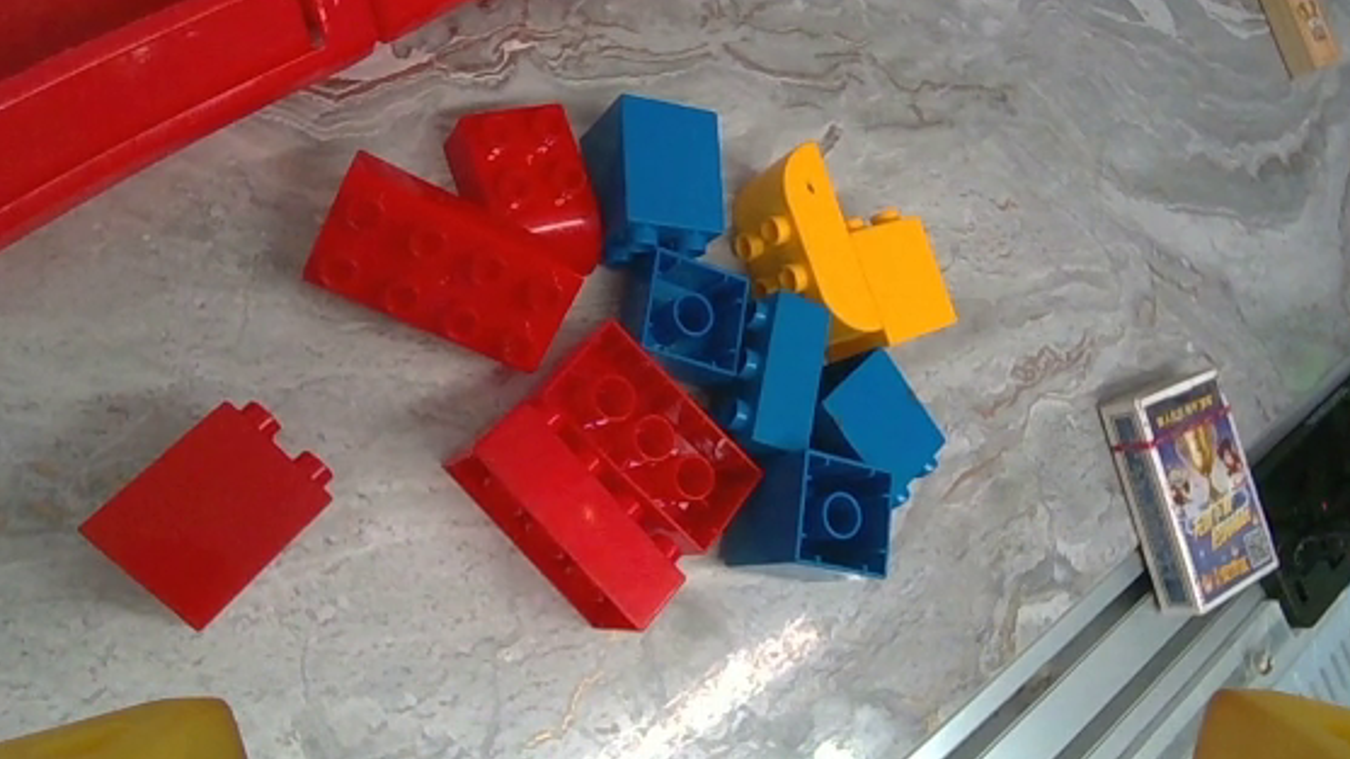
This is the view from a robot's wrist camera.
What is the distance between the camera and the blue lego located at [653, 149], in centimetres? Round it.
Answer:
27
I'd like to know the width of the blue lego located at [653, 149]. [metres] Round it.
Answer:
0.04
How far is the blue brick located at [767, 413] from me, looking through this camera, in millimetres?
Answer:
273
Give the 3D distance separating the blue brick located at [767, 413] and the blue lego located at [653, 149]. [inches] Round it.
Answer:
3
